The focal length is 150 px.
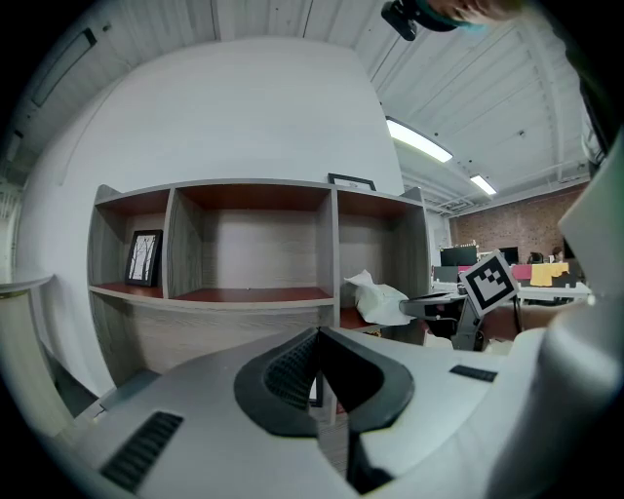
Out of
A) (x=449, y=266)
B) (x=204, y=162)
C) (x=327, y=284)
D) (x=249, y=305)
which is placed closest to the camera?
(x=249, y=305)

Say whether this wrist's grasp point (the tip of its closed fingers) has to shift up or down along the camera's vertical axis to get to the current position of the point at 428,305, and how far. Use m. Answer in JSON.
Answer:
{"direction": "down", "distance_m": 0.033}

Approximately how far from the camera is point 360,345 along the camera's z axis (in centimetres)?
7.5

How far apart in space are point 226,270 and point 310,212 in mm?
261

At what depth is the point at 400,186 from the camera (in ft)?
1.535

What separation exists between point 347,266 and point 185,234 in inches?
15.57

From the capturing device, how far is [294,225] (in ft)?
1.231

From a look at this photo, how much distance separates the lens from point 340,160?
0.419 metres

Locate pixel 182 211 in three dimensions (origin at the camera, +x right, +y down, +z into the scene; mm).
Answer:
(-263, -79, 232)

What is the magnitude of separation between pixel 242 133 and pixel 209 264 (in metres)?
0.404

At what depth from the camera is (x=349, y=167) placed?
42.4 cm

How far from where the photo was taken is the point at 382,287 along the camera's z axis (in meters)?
0.312

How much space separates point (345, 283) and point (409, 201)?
0.266 meters

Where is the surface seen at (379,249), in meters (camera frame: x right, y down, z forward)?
(0.199, -0.004, 0.426)

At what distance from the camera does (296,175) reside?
0.384m

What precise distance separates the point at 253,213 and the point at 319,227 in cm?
17.3

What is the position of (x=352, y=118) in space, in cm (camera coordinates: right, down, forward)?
(14.9, -52.2, 45.1)

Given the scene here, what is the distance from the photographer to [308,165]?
394 millimetres

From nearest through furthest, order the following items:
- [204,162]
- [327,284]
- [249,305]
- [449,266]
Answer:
[249,305] < [327,284] < [204,162] < [449,266]

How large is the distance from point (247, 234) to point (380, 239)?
381 millimetres

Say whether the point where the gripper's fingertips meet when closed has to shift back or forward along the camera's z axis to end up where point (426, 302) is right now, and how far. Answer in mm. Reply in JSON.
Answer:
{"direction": "forward", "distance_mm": 86}

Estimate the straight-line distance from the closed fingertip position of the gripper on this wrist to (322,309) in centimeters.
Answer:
22.8

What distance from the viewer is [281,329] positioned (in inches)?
13.63

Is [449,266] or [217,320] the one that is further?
[449,266]

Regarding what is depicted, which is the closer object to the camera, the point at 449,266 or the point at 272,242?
the point at 272,242

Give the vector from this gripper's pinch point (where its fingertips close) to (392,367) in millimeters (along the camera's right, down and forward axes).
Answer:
(26, -3, -60)

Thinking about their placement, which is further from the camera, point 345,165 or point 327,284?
point 345,165
